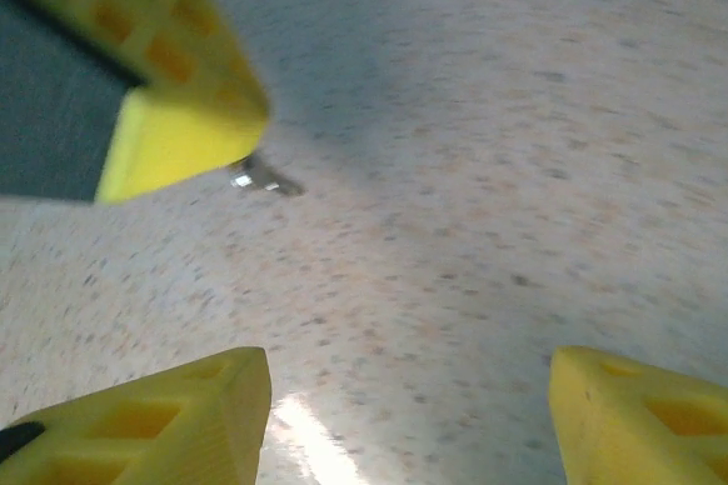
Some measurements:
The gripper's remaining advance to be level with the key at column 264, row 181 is 6.5cm.
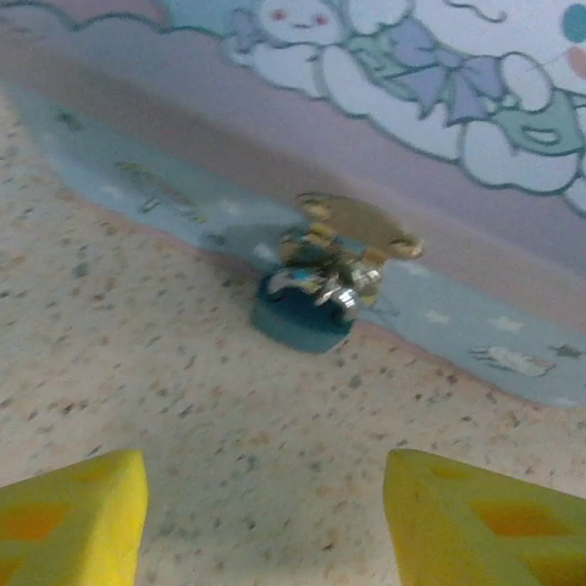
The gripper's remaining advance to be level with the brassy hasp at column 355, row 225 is 0.9cm.
